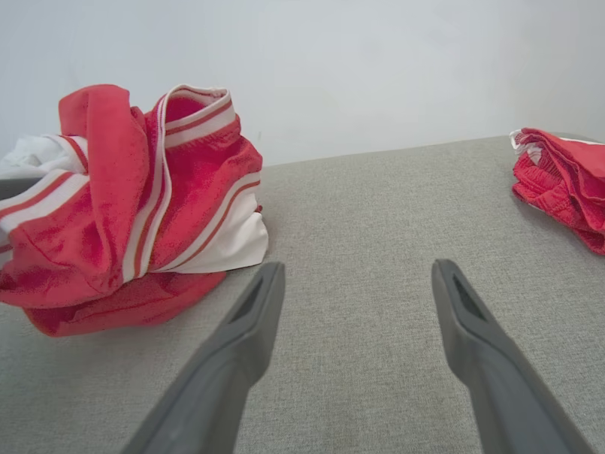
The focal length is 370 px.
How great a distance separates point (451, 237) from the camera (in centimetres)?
28.3

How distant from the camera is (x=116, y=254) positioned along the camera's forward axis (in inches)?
8.38

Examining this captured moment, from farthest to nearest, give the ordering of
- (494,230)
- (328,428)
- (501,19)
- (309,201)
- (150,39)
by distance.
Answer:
(150,39)
(501,19)
(309,201)
(494,230)
(328,428)

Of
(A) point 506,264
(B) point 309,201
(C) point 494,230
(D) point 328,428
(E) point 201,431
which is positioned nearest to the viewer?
(E) point 201,431

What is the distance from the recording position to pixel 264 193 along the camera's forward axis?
0.420 meters

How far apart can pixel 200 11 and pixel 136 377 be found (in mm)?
546

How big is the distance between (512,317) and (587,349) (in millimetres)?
46

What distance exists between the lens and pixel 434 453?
163mm

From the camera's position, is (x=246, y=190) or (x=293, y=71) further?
(x=293, y=71)

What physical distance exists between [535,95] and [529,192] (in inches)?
15.92

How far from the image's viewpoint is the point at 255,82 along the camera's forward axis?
0.636m

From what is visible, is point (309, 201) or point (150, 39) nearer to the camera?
point (309, 201)

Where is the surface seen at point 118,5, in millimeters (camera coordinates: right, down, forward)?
(-266, -323, 609)

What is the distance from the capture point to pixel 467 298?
0.088 metres

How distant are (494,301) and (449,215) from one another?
105 mm

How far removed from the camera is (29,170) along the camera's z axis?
0.235 metres

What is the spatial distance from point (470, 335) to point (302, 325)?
6.99 inches

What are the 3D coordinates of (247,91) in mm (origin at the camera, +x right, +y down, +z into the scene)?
(-86, -220, 643)

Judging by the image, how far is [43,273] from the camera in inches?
8.44

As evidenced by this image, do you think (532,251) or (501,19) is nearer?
(532,251)

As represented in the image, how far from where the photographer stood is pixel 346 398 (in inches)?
7.76

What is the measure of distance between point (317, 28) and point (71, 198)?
0.487 metres

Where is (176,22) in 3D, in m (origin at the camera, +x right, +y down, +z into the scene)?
(-0.184, -0.304, 0.610)
